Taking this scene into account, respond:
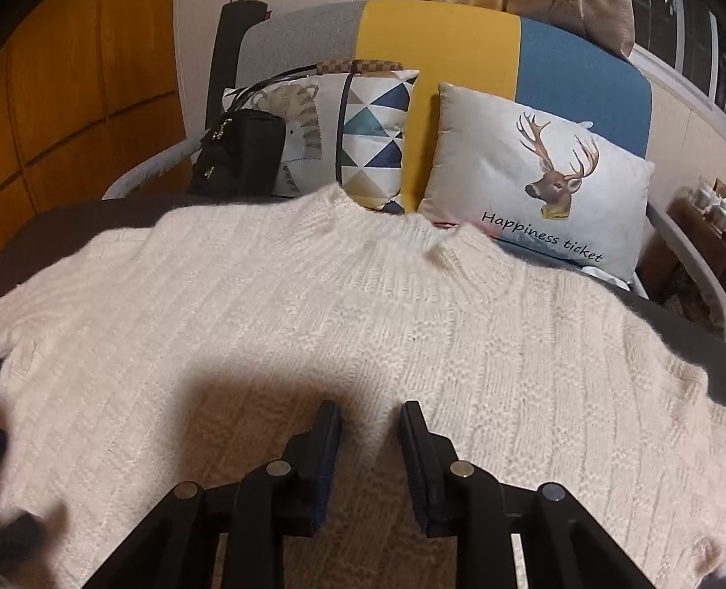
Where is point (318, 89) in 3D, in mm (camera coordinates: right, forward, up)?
(-93, 548, 436)

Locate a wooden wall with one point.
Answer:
(75,79)

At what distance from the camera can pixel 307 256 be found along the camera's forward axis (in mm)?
181

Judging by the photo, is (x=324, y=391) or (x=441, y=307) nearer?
(x=324, y=391)

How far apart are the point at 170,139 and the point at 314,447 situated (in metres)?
1.486

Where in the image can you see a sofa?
[576,64]

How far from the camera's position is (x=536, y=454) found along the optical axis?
97 mm

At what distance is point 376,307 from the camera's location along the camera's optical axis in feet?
0.505

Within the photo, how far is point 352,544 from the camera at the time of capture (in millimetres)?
77

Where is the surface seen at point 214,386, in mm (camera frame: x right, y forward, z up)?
(-64, 119, -38)

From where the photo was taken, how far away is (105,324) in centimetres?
14.1

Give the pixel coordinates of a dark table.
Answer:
(75, 214)

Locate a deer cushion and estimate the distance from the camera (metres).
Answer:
[541, 179], 0.486 metres

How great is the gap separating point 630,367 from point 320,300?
181 millimetres

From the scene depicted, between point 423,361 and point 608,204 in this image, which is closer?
point 423,361

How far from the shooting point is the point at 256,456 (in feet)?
0.322

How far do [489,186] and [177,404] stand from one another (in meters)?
0.581

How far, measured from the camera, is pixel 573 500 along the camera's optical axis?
0.052m

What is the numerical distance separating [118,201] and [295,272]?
0.376m

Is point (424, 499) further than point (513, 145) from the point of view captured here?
No

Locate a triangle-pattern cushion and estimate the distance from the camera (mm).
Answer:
(376, 134), 564 mm

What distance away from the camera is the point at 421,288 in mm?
164

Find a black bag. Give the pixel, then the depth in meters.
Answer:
(241,149), 0.524 meters
